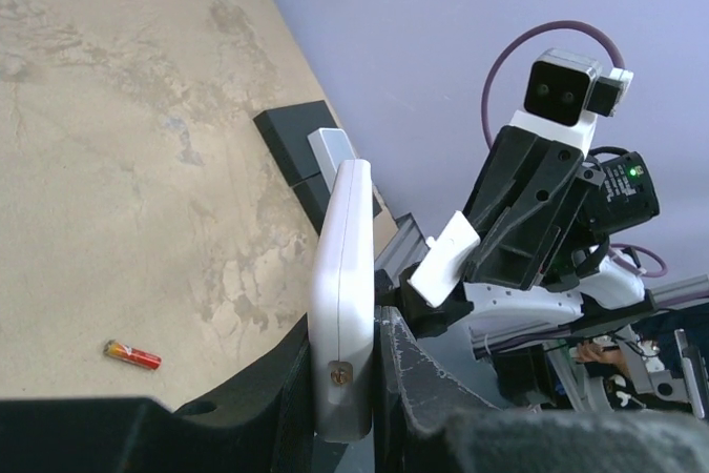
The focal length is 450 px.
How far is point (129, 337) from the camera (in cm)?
35.9
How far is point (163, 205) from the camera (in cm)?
42.7
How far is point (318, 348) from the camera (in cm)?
10.5
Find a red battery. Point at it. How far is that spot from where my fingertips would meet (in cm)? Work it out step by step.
Where the fingertips would meet: at (353, 313), depth: about 14.8 cm
Red battery: at (119, 350), depth: about 34.1 cm
Forward = object depth - fingertip depth = 34.1 - 14.8 = 19.3 cm
Right of the fingertips: about -18.9 cm
Down from the fingertips: about 6.0 cm
Total distance = sqrt(forward^2 + right^2 + down^2) = sqrt(19.3^2 + (-18.9)^2 + 6.0^2) = 27.7 cm
